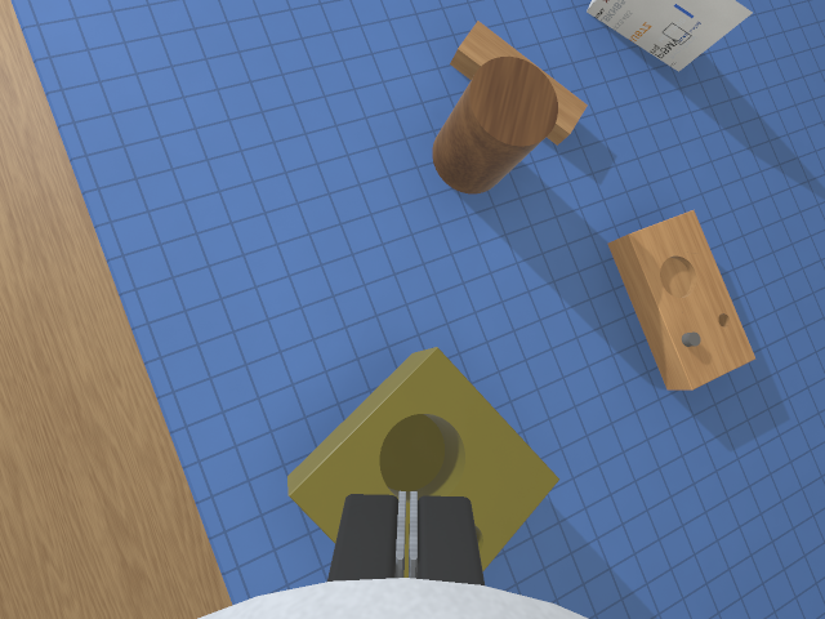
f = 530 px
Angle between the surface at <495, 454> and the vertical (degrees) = 90°
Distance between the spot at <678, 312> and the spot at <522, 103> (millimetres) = 166 mm
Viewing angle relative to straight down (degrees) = 16°
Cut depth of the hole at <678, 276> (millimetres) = 5 mm
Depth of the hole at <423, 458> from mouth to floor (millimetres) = 34 mm
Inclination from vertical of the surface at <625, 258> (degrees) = 0°
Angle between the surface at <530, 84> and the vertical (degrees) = 90°
